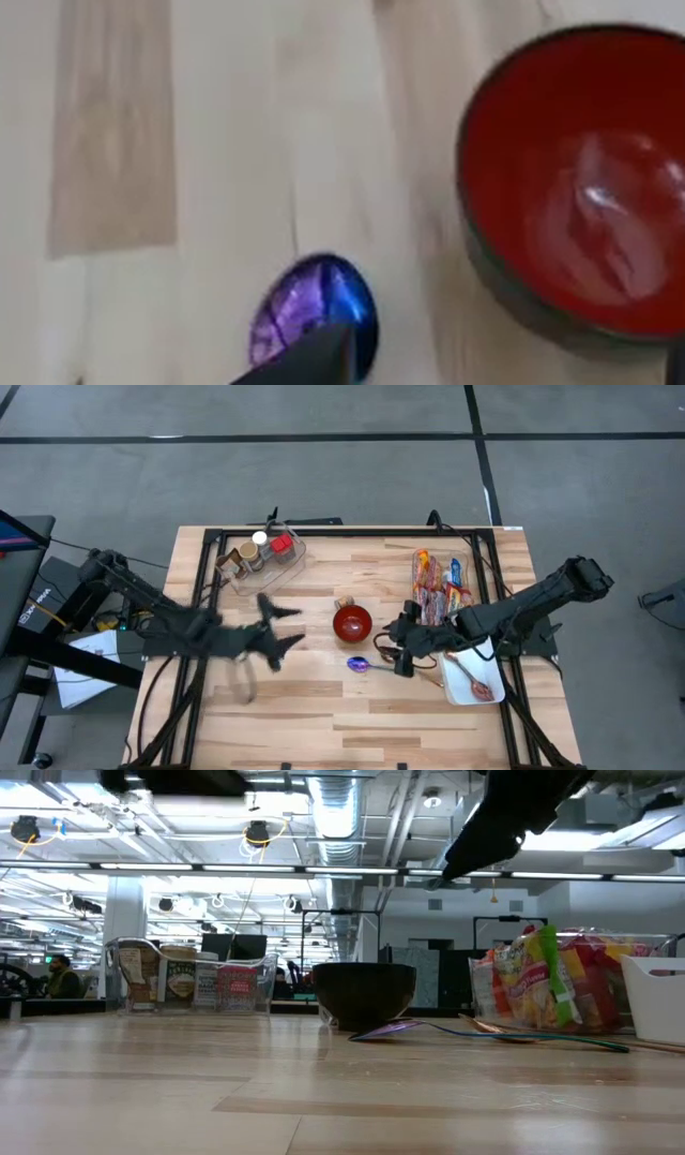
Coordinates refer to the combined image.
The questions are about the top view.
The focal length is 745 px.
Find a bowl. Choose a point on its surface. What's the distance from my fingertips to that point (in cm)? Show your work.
Where the fingertips would meet: at (518, 358), depth ~ 10.9 cm
Bowl: at (640, 194), depth ~ 26.0 cm
Ahead = object depth - fingertip depth = 26.0 - 10.9 = 15.1 cm
Right of the fingertips ~ 5.7 cm
Down from the fingertips ~ -3.2 cm
Total distance = sqrt(ahead**2 + right**2 + down**2) = sqrt(15.1**2 + 5.7**2 + (-3.2)**2) = 16.5 cm
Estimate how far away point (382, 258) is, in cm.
27.9
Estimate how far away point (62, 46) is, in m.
0.31
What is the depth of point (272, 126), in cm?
30.1
